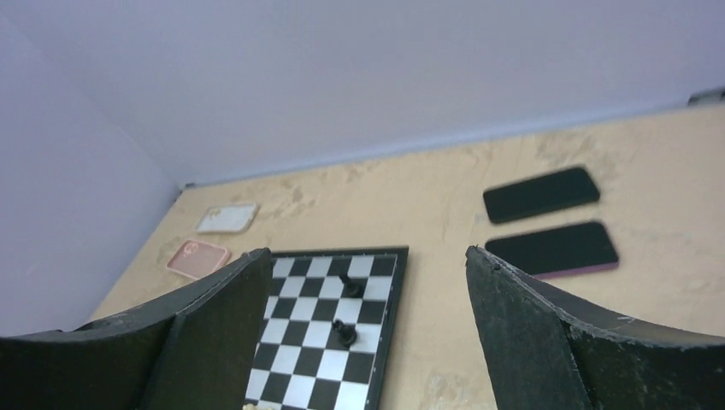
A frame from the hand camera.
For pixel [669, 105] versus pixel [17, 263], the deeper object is pixel [17, 263].
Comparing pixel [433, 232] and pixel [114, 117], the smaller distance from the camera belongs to pixel [433, 232].
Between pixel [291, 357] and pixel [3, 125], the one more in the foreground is pixel [291, 357].
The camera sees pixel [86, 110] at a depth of eighty-three centimetres.
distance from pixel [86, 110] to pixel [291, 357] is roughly seventy-seven centimetres
